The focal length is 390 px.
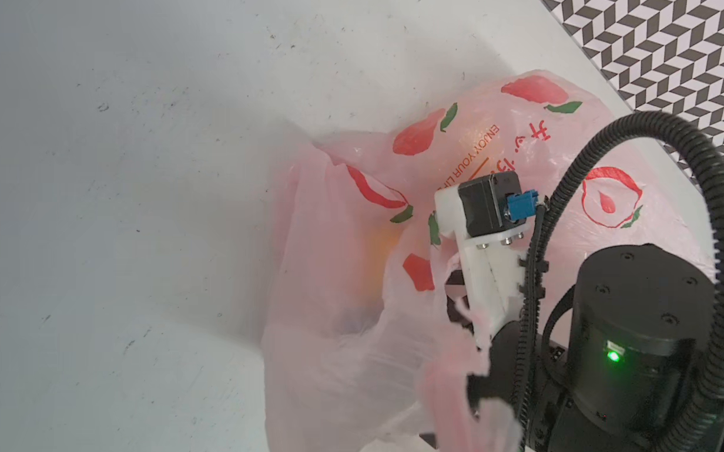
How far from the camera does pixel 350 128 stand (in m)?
0.347

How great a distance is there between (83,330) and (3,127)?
10.9 cm

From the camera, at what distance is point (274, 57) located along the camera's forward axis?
1.091ft

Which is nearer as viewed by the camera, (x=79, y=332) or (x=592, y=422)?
(x=592, y=422)

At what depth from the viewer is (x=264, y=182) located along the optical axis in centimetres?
31.3

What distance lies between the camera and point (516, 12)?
1.536ft

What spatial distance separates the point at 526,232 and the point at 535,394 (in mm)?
83

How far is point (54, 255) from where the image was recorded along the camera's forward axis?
265mm

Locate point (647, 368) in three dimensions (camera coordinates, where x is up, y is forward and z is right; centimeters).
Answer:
(-5.2, 13.2, 10.9)

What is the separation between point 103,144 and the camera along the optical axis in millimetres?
282

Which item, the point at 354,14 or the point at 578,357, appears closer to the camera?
the point at 578,357

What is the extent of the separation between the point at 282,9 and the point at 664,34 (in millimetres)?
527

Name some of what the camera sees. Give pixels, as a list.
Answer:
- yellow-orange fruit (382, 246)
- twisted bag handle (449, 412)

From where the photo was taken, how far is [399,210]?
31.0cm

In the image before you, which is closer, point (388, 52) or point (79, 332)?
point (79, 332)

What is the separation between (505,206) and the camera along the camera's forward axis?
0.699 feet

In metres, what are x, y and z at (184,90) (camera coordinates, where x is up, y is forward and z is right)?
(0.086, 0.305, -0.113)

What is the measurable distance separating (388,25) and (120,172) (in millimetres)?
247
